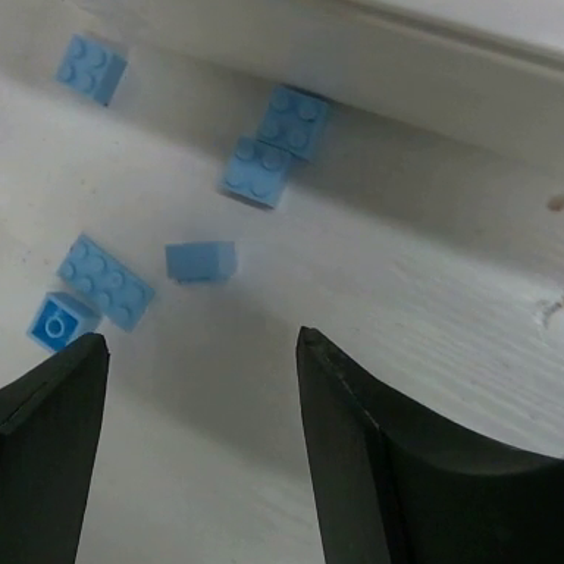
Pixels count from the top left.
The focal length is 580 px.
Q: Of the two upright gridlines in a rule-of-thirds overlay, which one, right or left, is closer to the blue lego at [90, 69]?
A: Left
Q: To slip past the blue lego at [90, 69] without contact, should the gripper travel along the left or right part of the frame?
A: Right
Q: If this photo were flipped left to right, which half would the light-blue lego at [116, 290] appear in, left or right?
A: Right
